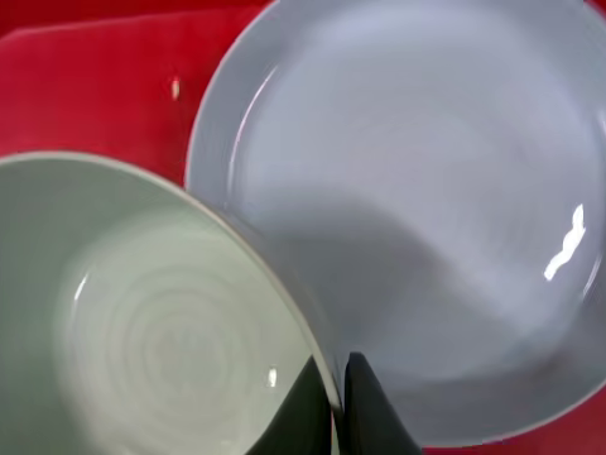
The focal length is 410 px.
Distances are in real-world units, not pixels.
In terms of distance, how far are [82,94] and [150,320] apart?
102 mm

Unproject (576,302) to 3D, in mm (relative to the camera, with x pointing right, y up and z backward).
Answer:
(109, -30, -153)

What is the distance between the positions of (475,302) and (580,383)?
0.045 meters

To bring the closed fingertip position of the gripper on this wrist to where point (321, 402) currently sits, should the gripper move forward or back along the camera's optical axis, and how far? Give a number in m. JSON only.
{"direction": "back", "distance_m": 0.025}

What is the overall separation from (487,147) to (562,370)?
3.59 inches

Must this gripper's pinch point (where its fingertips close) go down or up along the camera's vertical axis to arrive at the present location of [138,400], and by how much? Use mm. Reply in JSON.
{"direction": "down", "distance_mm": 22}

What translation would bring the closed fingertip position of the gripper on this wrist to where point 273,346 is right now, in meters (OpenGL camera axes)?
(-0.017, -0.001, -0.027)

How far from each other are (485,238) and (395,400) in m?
0.072

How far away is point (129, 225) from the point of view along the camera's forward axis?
13.1cm

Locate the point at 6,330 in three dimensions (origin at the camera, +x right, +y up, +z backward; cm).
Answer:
(-8.8, -3.1, -13.0)

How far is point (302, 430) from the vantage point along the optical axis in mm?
61

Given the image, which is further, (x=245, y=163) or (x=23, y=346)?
(x=245, y=163)

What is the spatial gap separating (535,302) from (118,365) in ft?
0.509

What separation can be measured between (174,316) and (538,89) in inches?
6.56

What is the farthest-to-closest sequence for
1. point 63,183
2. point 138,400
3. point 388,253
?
point 388,253
point 138,400
point 63,183

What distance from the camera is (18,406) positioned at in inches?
5.15

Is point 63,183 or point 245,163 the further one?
point 245,163

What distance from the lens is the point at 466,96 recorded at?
165mm

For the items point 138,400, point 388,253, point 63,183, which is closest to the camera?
point 63,183

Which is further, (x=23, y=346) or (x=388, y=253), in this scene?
(x=388, y=253)

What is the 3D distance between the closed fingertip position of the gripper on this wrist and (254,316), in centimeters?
3.7

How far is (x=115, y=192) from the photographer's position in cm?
12.2

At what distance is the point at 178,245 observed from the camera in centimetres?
12.9

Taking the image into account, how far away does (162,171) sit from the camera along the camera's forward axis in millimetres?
171

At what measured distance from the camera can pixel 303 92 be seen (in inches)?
6.53

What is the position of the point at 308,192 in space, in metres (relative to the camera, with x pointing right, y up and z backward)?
(0.003, 0.014, -0.164)

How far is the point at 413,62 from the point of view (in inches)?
6.57
